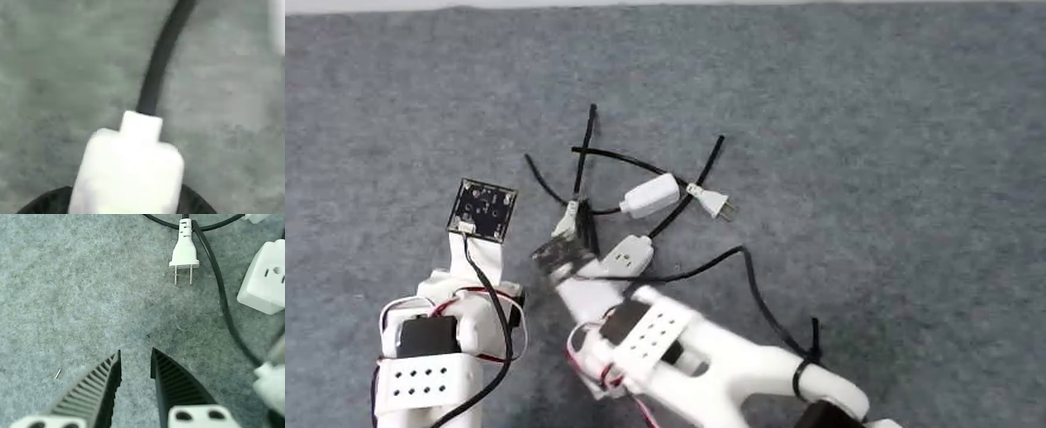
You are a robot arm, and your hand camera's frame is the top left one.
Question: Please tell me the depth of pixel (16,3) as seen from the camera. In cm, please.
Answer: I'd say 11.7 centimeters.

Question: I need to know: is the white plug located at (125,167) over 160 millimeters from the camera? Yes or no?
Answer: No

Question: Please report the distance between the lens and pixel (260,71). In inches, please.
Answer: Maybe 4.9 inches.

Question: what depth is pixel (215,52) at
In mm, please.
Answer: I'd estimate 121 millimeters.

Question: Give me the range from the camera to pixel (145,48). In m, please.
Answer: Approximately 0.120 meters.

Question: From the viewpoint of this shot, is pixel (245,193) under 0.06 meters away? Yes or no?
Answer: No

